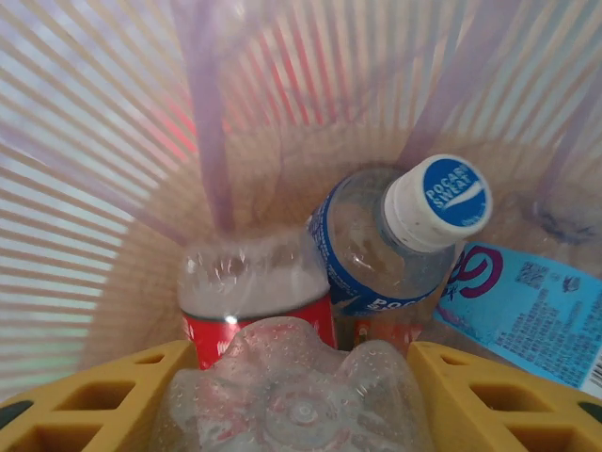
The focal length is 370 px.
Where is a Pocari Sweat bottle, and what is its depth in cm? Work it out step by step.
Pixel: (388, 228)
Endpoints: (326, 266), (485, 223)
Size in the image = √((485 - 326)² + (266 - 223)²) = 165 px
True size ≈ 6.1 cm
Depth = focal length × true size / size in the image = 370 × 6.1 / 165 = 13.7 cm
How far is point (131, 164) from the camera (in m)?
0.138
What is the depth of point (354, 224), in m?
0.149
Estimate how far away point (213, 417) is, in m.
0.067
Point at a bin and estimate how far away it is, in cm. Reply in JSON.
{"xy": [304, 91], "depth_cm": 12.5}
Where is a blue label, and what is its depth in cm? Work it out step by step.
Pixel: (454, 190)
Endpoints: (428, 166), (481, 219)
Size in the image = √((481 - 428)² + (219 - 166)²) = 75 px
True size ≈ 2.4 cm
Depth = focal length × true size / size in the image = 370 × 2.4 / 75 = 11.8 cm
